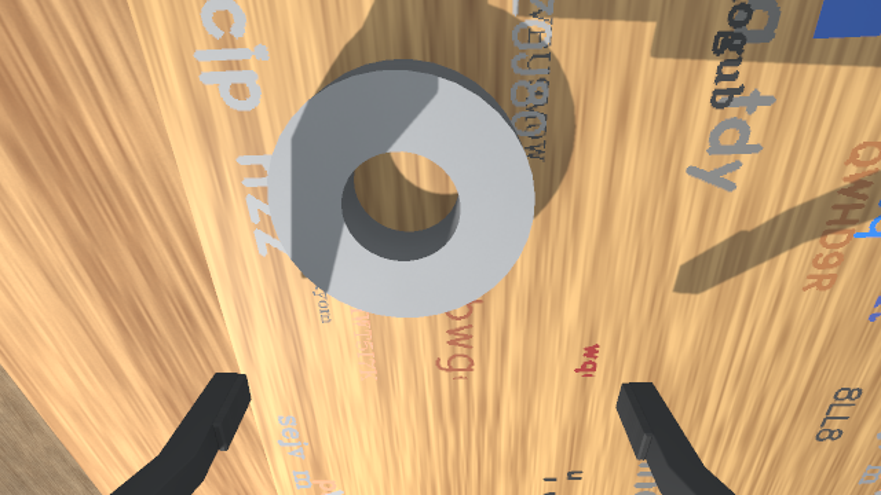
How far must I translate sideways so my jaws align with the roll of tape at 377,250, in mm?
About 16 millimeters left.

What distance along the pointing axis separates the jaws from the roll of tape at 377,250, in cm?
1.6 centimeters in the pointing direction.

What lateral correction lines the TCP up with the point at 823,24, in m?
For the point at 823,24: 0.100 meters right.

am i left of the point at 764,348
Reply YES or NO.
YES

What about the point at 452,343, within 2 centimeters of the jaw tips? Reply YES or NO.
NO

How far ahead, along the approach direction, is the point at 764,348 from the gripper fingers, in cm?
3.1 centimeters from the fingertips.

